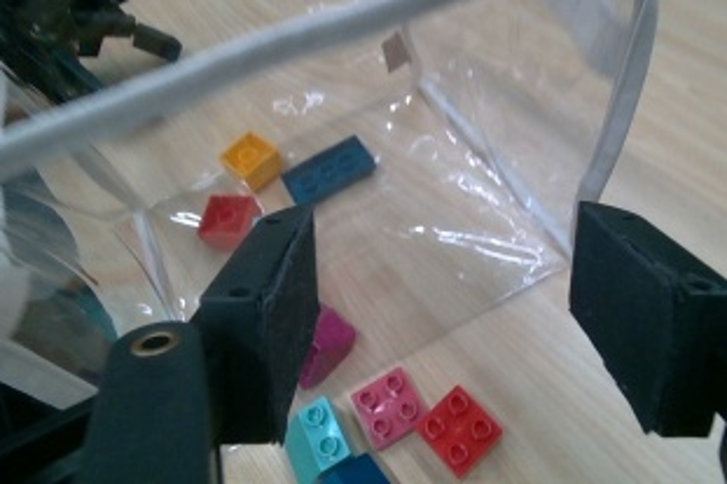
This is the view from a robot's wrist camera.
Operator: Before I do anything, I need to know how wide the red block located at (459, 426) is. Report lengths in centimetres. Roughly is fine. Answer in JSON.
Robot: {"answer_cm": 3}
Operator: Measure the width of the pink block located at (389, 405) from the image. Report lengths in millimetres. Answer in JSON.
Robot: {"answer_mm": 33}
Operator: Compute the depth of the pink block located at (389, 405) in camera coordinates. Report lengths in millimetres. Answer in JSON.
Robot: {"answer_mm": 267}
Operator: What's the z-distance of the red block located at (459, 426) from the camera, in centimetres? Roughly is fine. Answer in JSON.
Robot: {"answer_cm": 25}
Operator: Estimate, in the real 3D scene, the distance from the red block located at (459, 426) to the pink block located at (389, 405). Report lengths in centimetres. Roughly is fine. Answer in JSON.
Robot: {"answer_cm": 4}
